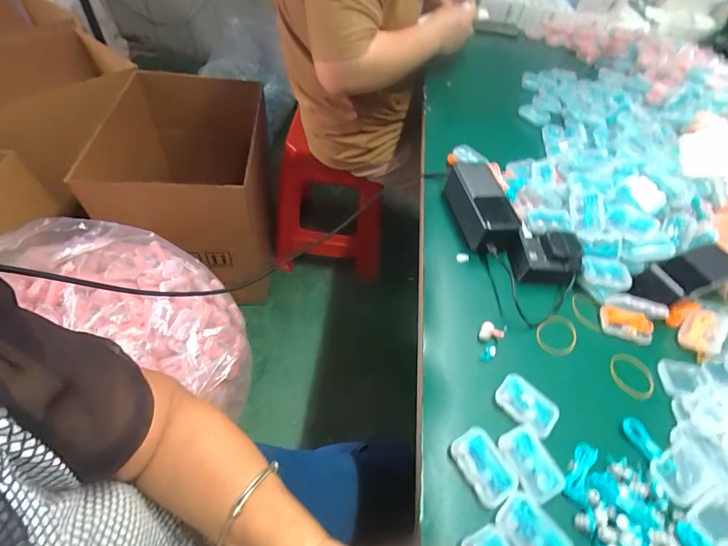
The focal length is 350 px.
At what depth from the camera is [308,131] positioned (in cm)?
83.9

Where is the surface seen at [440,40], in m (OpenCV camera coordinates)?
(0.147, -0.446, 0.681)

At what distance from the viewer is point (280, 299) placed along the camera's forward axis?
1.288 m

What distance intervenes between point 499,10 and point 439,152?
0.375 meters

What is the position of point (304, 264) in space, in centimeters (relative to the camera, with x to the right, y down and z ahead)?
(-22.4, -3.1, 134.1)

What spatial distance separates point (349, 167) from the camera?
88.5cm

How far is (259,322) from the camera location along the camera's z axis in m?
1.208

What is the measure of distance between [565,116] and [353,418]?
893mm

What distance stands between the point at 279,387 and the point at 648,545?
921 mm

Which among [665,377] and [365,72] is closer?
[665,377]

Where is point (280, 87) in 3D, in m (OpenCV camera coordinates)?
(-0.386, -0.863, 1.645)

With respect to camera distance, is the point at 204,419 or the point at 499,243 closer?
the point at 204,419

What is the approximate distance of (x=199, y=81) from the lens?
3.682ft

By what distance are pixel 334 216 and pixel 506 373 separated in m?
0.852

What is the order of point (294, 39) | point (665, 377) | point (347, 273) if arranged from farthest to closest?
point (347, 273)
point (294, 39)
point (665, 377)

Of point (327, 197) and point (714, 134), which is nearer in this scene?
point (714, 134)

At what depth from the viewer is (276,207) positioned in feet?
3.812

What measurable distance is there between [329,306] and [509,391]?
0.927 metres

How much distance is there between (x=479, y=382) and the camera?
0.356 m

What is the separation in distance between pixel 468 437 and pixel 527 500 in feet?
0.208

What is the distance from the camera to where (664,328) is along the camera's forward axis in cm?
43.4

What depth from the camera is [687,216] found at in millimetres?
484

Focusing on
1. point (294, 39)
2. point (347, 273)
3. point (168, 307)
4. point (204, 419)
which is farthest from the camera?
point (347, 273)
